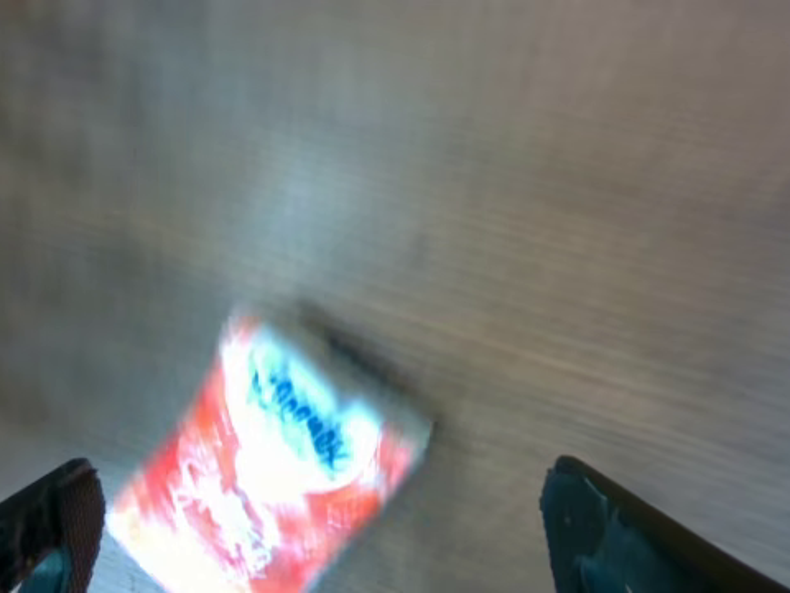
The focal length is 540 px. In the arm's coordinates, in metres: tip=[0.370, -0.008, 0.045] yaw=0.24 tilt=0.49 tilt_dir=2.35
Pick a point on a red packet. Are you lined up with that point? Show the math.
Red packet: pixel (288, 455)
Going straight down, the gripper lands at: (363, 427)
Offset right in the picture ≈ -0.020 m
Offset up in the picture ≈ -0.009 m
Picture right, in the arm's axes = (cos(yaw), sin(yaw)) = (cos(0.24), sin(0.24)) = (0.971, 0.238)
Picture up, in the arm's axes = (-sin(yaw), cos(yaw)) = (-0.238, 0.971)
Move = offset right · picture right + offset up · picture up = -0.020 · (0.971, 0.238) + (-0.009) · (-0.238, 0.971) = (-0.017, -0.013) m
New position = tip + move = (0.370, -0.008) + (-0.017, -0.013) = (0.353, -0.021) m
Distance to move = √((-0.017)² + (-0.013)²) = 0.021 m
Lined up (within 0.02 m)? 0.021 ≥ 0.02, so no
